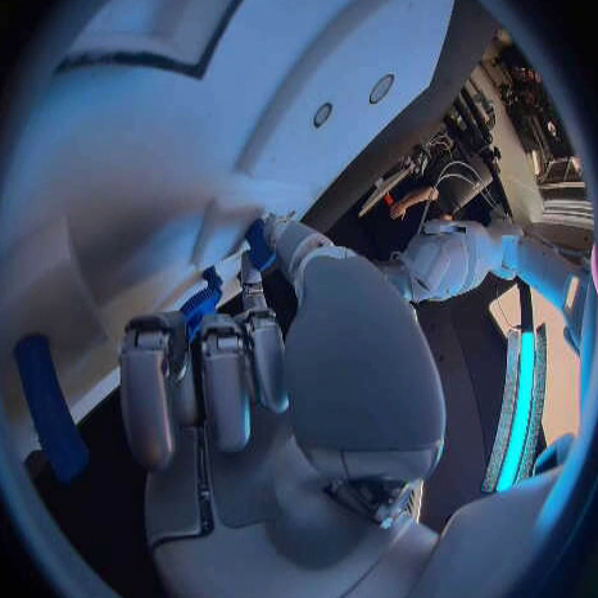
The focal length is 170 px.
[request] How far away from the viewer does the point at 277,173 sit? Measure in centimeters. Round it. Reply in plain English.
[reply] Along the camera's viewing axis, the point at 277,173 is 9 centimeters out.
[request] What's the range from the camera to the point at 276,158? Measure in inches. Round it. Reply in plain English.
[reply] Seen from the camera, the point at 276,158 lies at a depth of 3 inches.
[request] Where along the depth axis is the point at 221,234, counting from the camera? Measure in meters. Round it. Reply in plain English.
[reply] The distance from the camera to the point at 221,234 is 0.10 meters.
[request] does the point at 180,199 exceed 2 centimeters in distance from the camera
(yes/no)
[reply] Yes
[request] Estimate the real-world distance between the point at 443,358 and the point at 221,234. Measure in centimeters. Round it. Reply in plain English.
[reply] The actual distance between the point at 443,358 and the point at 221,234 is close to 264 centimeters.
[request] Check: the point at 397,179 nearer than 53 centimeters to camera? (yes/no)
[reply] No
